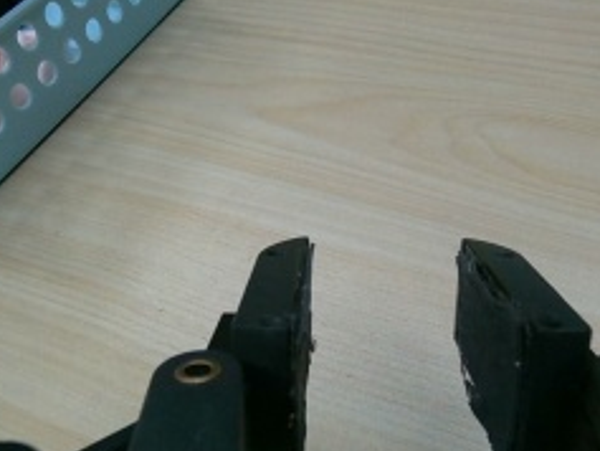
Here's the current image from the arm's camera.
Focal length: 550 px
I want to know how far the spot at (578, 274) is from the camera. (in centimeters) Roughly 16.1 centimeters from the viewpoint.
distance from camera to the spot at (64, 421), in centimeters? Roughly 15.3 centimeters.
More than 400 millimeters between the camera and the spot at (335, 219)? Nope
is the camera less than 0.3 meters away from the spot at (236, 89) Yep
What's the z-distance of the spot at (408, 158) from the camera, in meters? Its depth is about 0.201 meters.
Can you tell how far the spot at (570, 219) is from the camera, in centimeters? Roughly 17.5 centimeters.
